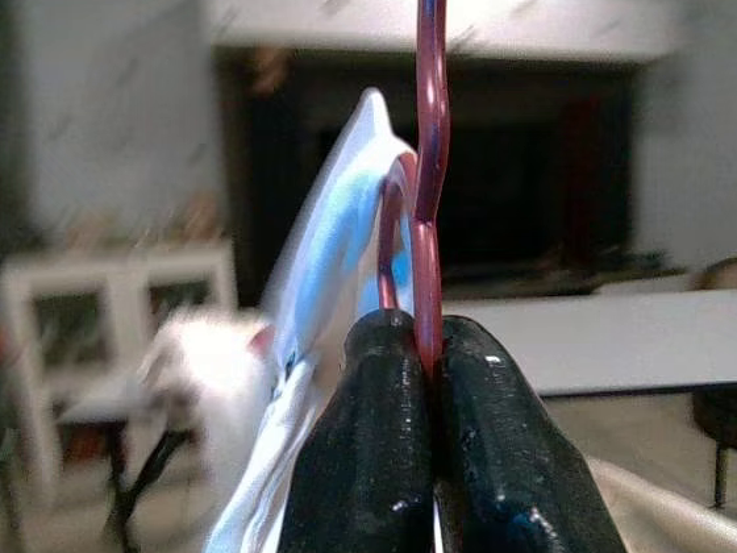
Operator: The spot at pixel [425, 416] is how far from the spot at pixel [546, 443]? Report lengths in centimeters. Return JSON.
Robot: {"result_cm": 1.5}
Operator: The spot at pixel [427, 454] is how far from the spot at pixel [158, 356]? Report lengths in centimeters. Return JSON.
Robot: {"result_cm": 103.7}
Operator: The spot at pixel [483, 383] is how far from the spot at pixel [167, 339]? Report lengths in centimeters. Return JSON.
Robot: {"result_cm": 101.0}
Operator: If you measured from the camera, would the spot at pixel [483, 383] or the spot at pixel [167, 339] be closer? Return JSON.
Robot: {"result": "spot at pixel [483, 383]"}
